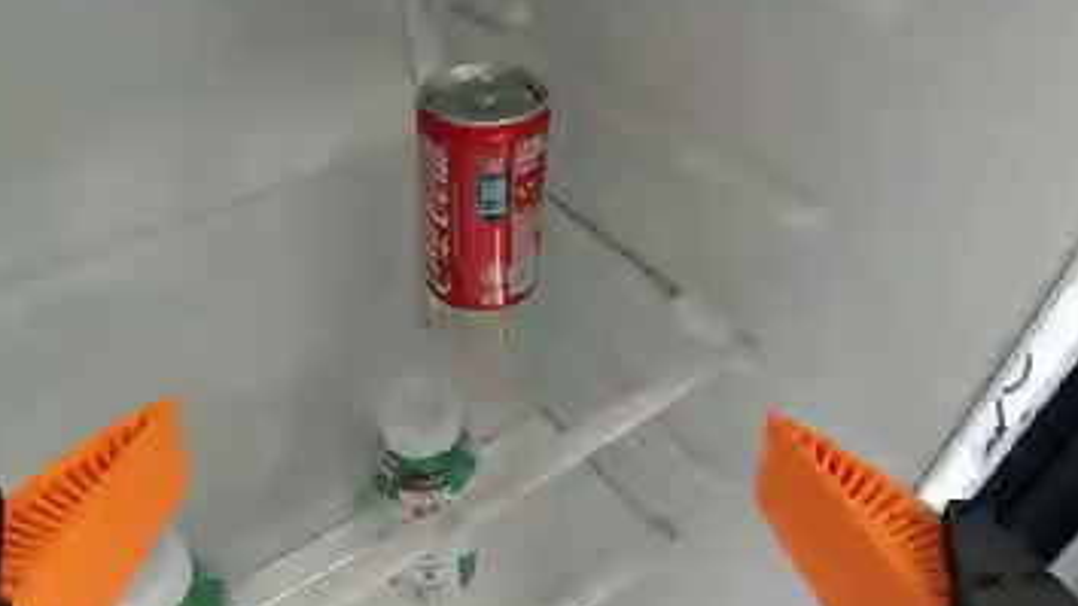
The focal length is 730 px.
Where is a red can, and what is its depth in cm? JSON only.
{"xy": [482, 111], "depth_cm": 29.5}
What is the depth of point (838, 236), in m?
0.276
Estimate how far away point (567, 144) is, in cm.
39.2
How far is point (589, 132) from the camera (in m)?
0.373
